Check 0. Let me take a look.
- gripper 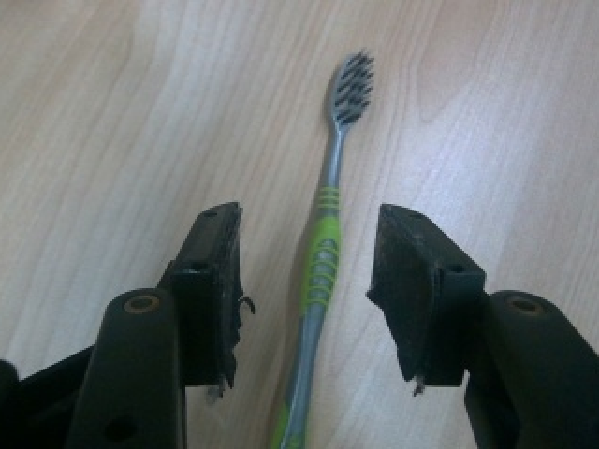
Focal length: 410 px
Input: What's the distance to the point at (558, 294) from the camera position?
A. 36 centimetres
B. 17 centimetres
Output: B
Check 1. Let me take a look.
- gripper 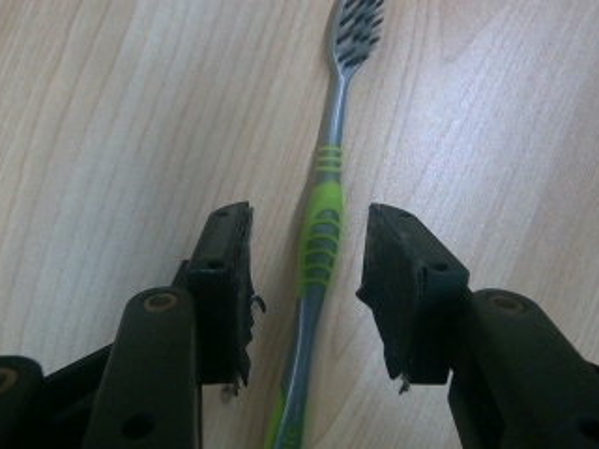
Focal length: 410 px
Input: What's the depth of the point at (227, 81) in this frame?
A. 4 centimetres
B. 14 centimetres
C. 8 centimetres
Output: B
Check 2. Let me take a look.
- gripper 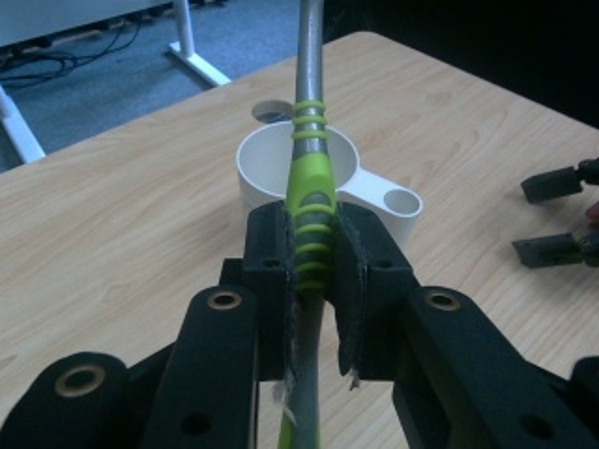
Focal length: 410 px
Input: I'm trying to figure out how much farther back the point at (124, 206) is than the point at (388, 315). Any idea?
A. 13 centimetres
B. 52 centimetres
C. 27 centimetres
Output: C
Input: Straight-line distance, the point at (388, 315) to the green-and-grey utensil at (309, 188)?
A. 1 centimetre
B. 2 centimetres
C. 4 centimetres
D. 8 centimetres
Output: C
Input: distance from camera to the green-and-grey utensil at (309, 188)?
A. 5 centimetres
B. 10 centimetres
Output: B
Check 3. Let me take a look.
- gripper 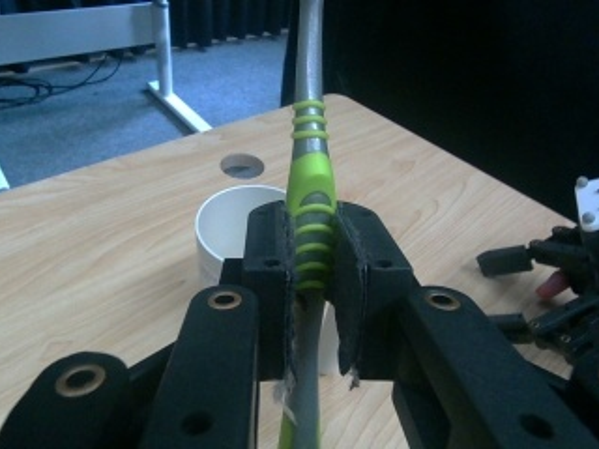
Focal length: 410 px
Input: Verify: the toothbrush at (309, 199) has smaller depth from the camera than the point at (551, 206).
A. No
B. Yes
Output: B
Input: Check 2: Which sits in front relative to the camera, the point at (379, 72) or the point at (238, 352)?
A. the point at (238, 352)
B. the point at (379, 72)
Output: A
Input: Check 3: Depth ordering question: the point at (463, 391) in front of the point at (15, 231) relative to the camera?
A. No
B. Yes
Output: B
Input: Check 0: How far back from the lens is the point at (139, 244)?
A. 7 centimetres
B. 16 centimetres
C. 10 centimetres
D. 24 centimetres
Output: B
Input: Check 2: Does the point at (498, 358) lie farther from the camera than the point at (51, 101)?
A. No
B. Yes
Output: A
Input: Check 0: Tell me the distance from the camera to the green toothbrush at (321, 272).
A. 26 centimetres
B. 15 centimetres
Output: B
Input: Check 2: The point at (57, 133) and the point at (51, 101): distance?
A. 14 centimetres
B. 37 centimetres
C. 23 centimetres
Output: C
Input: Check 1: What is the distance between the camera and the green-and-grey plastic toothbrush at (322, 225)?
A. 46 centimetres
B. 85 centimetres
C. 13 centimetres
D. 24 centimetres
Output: C
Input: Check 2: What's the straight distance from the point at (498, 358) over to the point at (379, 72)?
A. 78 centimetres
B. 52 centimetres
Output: B
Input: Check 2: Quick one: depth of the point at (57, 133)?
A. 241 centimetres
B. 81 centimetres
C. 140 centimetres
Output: C
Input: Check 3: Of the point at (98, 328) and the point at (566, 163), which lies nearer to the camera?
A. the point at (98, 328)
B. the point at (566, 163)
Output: A
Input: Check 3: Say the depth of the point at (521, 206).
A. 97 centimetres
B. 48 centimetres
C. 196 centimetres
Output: B
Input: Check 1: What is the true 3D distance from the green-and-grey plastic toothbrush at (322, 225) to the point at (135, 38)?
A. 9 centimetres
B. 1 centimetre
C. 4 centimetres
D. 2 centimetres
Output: A
